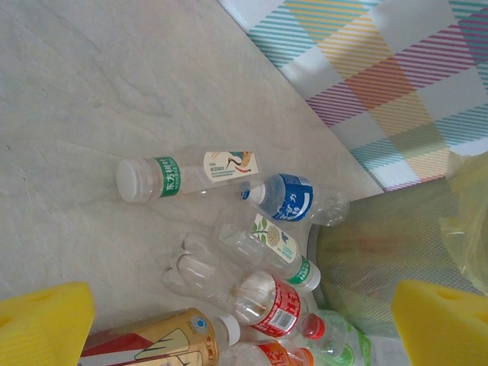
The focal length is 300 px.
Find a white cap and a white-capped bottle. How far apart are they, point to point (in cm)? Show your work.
White cap: pixel (231, 323), depth: about 29.5 cm
White-capped bottle: pixel (191, 171), depth: about 29.5 cm
Difference across the image: about 15.6 cm
Depth difference = 29.5 - 29.5 = 0.0 cm
Total distance = sqrt(difference across the image^2 + depth difference^2) = sqrt(15.6^2 + 0.0^2) = 15.6 cm
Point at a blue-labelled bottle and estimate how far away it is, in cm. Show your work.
Location: (287, 197)
Edges: (292, 221), (297, 176)
Size in pixels = sqrt((297 - 292)^2 + (221 - 176)^2) = 45 px
Physical size: about 6.2 cm
Depth = focal length * physical size / size in pixels = 300 * 6.2 / 45 = 41.3 cm
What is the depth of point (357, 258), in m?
0.409
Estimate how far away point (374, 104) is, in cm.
56.5
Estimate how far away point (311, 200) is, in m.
0.407
